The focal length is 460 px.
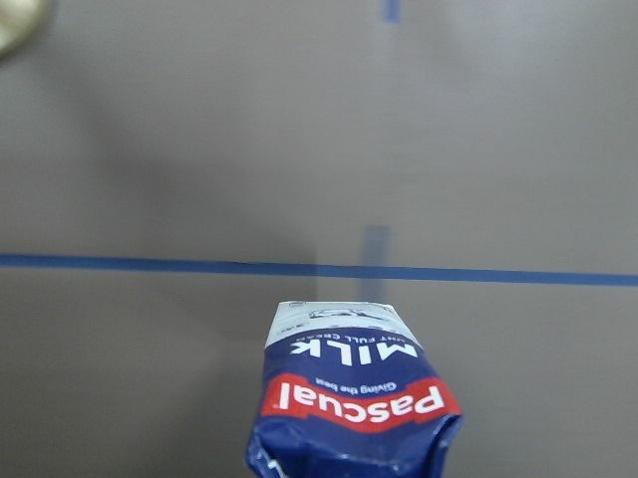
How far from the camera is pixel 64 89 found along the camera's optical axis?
348mm

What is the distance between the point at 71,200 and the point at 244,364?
179 millimetres

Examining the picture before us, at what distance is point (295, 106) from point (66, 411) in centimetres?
28.7

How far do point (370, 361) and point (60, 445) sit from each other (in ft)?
0.90

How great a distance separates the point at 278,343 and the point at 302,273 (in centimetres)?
14.7

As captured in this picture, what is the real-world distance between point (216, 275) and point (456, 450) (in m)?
0.23

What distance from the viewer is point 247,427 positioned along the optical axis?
0.35m

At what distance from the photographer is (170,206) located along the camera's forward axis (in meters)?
0.35

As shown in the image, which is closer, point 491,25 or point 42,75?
point 42,75

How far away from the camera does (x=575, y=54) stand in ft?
1.27

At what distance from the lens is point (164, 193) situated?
353mm

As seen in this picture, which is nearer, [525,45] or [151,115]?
[151,115]

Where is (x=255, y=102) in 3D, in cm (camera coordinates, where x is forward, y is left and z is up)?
(36.1, 5.0, 10.9)

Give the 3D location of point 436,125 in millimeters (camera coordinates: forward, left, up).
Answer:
(373, -94, 93)

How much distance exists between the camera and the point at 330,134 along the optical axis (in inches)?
14.38

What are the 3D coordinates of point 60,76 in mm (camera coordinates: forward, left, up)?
(348, 195, 125)

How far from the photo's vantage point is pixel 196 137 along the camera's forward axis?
356 mm

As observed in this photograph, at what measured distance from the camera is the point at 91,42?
13.82 inches

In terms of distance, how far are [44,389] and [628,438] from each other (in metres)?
0.46

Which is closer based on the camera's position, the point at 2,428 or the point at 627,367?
the point at 2,428

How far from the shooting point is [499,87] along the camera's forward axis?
1.244 ft
